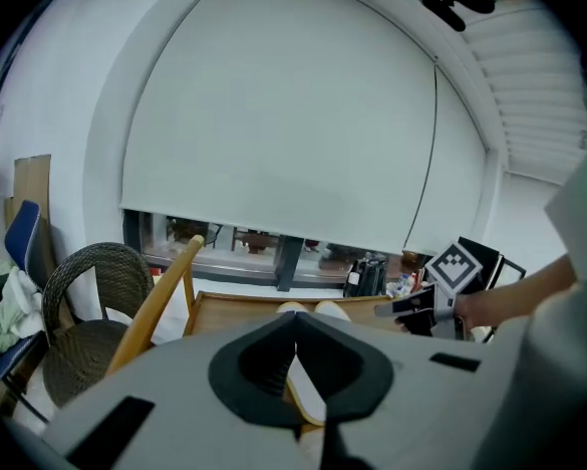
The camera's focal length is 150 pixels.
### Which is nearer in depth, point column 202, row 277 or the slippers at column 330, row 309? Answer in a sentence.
In the depth comparison of point column 202, row 277 and the slippers at column 330, row 309, the closer one is the slippers at column 330, row 309.

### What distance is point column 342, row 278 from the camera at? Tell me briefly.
Point column 342, row 278 sits 112.9 centimeters from the camera.

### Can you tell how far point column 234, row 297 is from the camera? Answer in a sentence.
The distance from the camera to point column 234, row 297 comes out to 35.3 centimeters.

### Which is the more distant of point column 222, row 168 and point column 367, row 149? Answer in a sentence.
Depth comparison of point column 222, row 168 and point column 367, row 149: the farther is point column 367, row 149.

